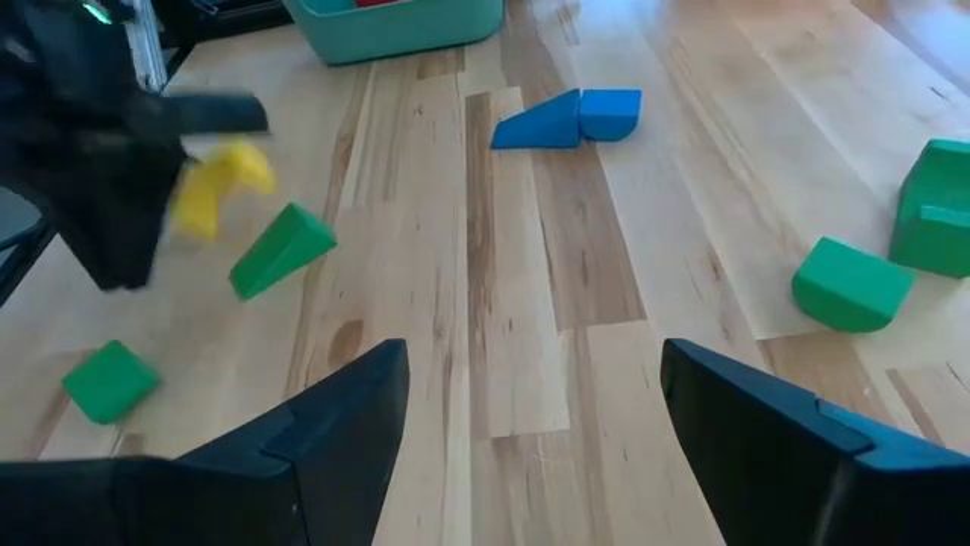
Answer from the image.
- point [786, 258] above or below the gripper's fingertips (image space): above
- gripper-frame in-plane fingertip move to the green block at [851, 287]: right: 0.139 meters / down: 0.021 meters
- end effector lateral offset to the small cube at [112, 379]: left: 0.201 meters
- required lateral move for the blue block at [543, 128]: right
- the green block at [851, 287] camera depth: 0.205 meters
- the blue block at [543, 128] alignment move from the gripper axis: right: 0.021 meters / up: 0.032 meters
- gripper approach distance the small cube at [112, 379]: 0.113 meters
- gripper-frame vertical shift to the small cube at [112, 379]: down: 0.078 meters
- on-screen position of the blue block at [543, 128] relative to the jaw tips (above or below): above
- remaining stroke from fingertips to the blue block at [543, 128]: 0.245 meters
